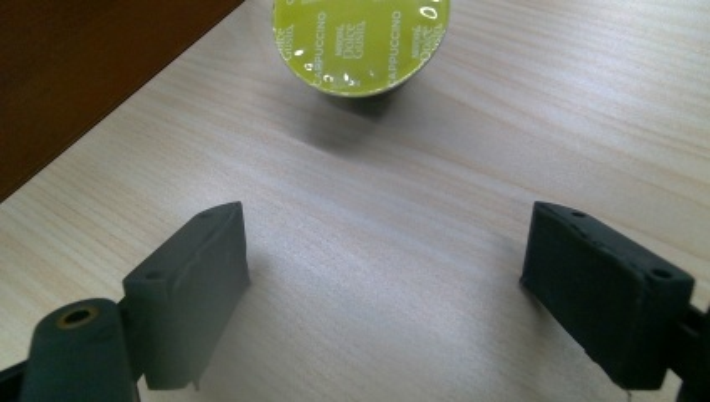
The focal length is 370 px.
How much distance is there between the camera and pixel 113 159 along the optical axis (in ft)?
0.41

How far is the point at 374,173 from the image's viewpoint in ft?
0.40

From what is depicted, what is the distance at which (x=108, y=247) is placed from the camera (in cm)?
10.9

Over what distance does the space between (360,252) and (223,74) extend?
9.1 cm

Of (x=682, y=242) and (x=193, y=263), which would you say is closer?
(x=193, y=263)

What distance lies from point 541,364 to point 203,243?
8.8 centimetres

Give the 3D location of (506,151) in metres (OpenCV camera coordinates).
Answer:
(0.052, -0.017, 0.124)

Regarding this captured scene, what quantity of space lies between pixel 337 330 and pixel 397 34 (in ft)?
0.27

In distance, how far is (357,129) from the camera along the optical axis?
5.08 inches

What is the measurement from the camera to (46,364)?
0.151 ft

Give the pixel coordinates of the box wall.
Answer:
(76, 76)

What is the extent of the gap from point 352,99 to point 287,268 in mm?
68

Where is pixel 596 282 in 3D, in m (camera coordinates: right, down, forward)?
(0.045, 0.015, 0.067)

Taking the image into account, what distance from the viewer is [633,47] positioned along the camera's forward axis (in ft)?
0.48

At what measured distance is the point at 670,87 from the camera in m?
0.14

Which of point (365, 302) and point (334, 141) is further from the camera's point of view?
point (334, 141)

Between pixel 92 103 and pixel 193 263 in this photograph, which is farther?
pixel 92 103

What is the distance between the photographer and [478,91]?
0.14m

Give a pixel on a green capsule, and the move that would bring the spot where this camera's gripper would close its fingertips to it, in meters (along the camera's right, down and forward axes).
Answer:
(360, 42), offset (-0.007, -0.051, -0.009)
